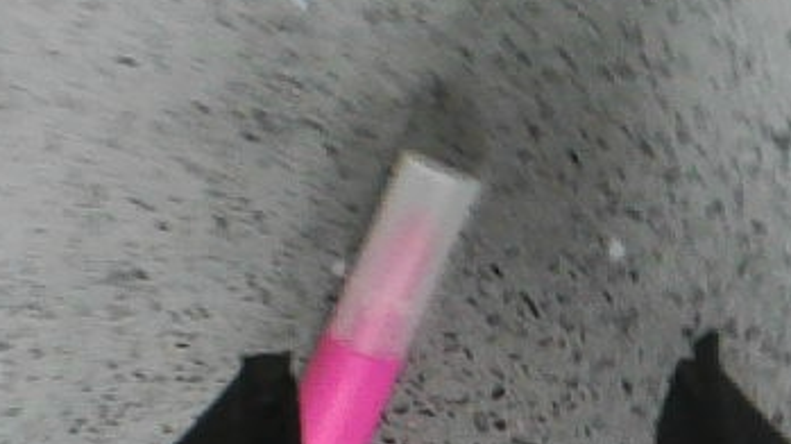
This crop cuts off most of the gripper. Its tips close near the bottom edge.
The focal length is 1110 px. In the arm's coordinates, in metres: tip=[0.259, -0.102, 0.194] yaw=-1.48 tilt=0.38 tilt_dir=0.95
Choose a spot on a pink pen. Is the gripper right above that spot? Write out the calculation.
Pink pen: pixel (418, 223)
Going straight down, the gripper lands at: (608, 261)
Gap right in the image ≈ -0.033 m
Gap up in the image ≈ 0.006 m
Image right, in the arm's axes = (cos(yaw), sin(yaw)) = (cos(-1.48), sin(-1.48)) = (0.091, -0.996)
Image up, in the arm's axes = (-sin(yaw), cos(yaw)) = (0.996, 0.091)
Move = gap right * image right + gap up * image up = -0.033 * (0.091, -0.996) + 0.006 * (0.996, 0.091) = (0.003, 0.033) m
Target = tip + move = (0.259, -0.102) + (0.003, 0.033) = (0.262, -0.069) m
Length of the move = sqrt(0.003^2 + 0.033^2) = 0.033 m
Lined up (within 0.02 m)? 0.033 >= 0.02, so no
